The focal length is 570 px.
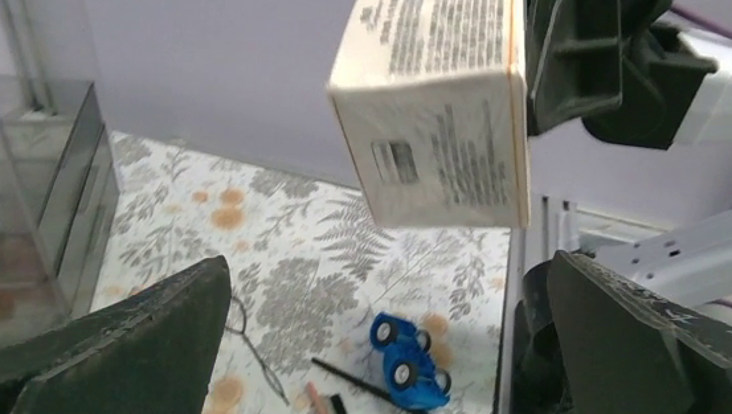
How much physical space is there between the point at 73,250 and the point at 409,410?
33.9 cm

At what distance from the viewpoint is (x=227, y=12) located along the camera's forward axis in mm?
745

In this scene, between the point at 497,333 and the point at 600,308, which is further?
the point at 497,333

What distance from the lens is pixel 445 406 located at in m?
0.535

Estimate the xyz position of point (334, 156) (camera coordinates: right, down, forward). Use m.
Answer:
(-0.045, -0.075, 0.847)

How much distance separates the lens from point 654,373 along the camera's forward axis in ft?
0.290

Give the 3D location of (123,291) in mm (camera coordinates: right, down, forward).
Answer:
(-251, 88, 608)

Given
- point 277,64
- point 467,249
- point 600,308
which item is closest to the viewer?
point 600,308

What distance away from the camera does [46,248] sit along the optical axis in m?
0.469

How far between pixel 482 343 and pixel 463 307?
0.049 metres

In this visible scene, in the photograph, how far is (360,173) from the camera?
0.159m

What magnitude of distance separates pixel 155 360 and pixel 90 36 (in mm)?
834

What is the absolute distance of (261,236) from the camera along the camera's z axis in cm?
68.8

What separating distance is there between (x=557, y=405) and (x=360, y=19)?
18.77 inches

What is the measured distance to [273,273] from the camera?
2.117 feet

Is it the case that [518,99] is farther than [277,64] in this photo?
No

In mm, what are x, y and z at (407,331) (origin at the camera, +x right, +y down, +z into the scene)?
(42, 123, 565)

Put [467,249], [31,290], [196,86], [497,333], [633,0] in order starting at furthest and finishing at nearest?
[196,86]
[467,249]
[497,333]
[31,290]
[633,0]

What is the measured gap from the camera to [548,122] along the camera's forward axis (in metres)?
0.172

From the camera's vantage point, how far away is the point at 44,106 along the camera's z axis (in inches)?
34.81

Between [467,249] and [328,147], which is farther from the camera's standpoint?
[328,147]

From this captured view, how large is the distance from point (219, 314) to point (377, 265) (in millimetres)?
530

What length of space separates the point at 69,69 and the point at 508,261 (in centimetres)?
69.1
